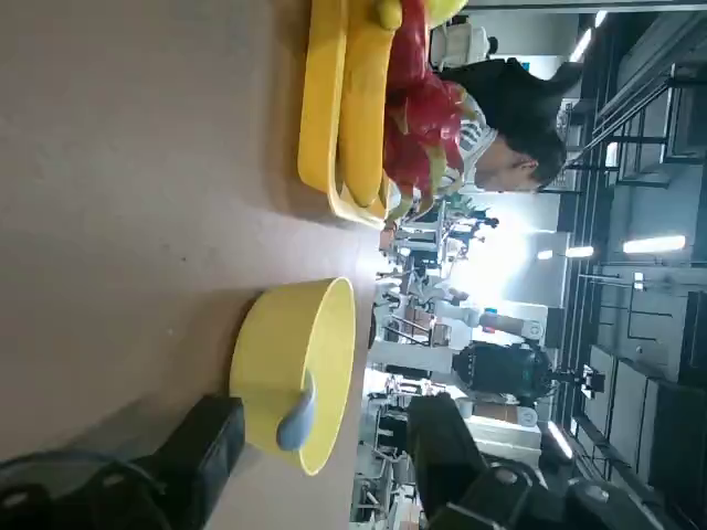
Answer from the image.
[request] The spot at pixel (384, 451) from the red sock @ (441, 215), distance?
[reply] I can't see the red sock here.
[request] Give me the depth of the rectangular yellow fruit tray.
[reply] 28.4 centimeters
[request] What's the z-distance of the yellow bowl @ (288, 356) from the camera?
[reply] 21.2 centimeters
